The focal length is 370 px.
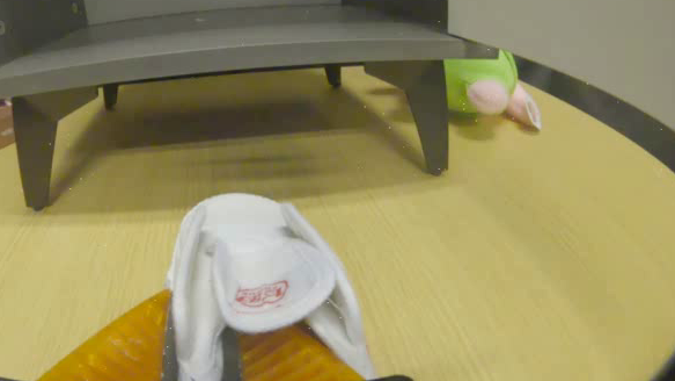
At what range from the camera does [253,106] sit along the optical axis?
419 mm

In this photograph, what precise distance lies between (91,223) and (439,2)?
0.322m

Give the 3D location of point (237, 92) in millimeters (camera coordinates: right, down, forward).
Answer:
(-126, -147, 459)

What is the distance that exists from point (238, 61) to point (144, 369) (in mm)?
174

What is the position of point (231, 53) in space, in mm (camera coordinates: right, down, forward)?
(-54, -84, 182)

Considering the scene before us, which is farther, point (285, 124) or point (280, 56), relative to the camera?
point (285, 124)

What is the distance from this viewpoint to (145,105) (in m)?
0.410

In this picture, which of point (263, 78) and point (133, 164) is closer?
point (133, 164)

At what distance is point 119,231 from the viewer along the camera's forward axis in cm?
21.6

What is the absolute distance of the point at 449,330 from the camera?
0.178 m

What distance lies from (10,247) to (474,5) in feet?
1.193

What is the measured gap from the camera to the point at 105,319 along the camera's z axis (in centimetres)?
15.6

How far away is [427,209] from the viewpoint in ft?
0.882

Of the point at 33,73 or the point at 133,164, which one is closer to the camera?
the point at 33,73

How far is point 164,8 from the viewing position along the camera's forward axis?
1.203ft

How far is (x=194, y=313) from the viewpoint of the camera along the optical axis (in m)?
0.117
